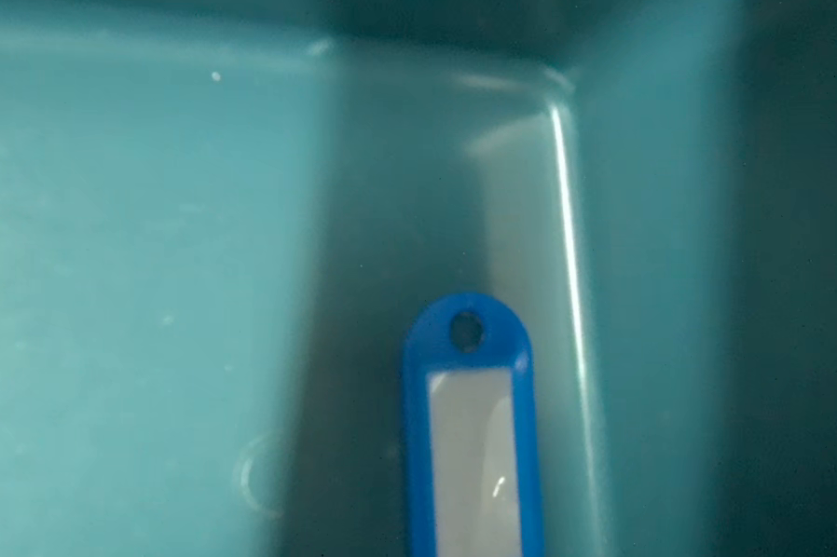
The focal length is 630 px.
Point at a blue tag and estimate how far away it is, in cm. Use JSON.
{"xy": [466, 353], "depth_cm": 10.1}
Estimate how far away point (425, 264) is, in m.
0.110
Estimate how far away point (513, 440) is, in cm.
10.3
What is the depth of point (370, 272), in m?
0.106
